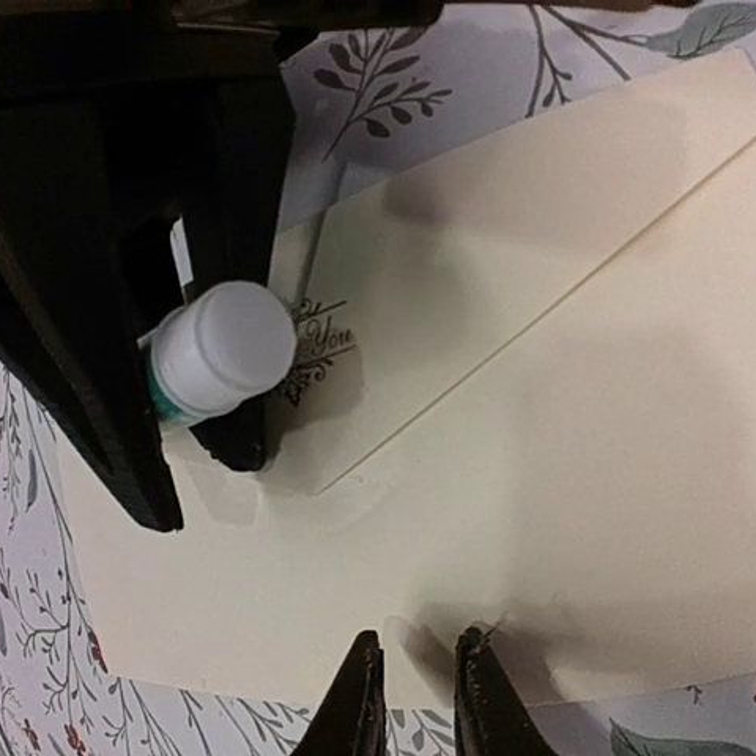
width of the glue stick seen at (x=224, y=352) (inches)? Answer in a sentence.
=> Width-wise, the glue stick seen at (x=224, y=352) comes in at 0.7 in.
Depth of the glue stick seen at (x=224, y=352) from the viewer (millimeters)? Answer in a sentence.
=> The z-distance from the camera to the glue stick seen at (x=224, y=352) is 73 mm.
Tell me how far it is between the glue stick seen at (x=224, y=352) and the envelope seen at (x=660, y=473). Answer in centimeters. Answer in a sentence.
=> A straight line from the glue stick seen at (x=224, y=352) to the envelope seen at (x=660, y=473) would be 7.2 cm long.
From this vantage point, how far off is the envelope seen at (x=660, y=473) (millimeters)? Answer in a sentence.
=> The camera is separated from the envelope seen at (x=660, y=473) by 83 mm.
